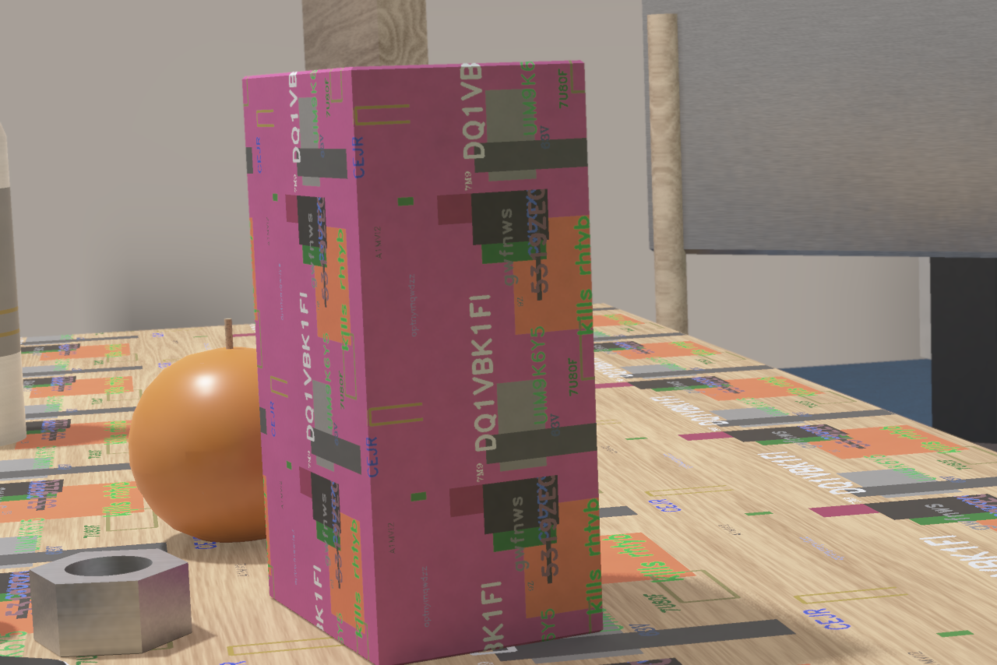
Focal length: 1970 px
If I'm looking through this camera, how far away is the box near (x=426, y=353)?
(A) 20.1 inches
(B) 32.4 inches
A
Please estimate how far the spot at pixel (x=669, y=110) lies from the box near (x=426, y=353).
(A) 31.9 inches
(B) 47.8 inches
B
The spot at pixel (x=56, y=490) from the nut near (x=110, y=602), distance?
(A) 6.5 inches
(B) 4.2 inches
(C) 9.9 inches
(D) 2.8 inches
C
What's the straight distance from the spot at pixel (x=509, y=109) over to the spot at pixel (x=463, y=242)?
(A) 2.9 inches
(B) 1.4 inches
B
